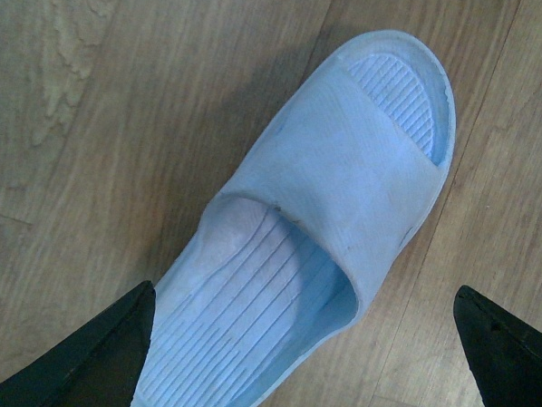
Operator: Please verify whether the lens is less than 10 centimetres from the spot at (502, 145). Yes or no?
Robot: No.
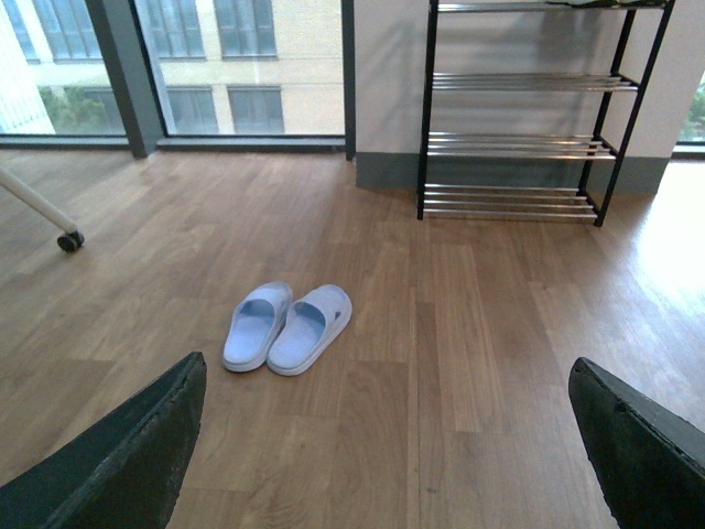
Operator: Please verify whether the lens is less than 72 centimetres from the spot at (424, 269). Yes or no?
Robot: No.
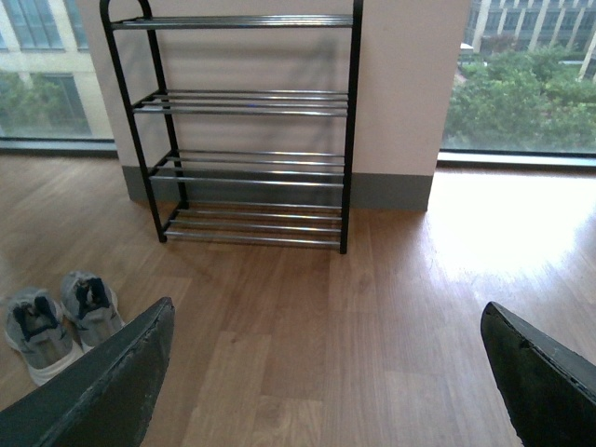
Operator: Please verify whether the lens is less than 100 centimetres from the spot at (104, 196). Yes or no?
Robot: No.
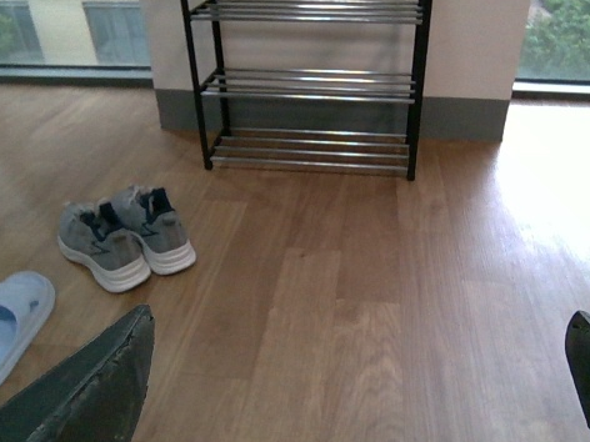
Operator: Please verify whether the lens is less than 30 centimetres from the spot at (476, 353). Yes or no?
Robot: No.
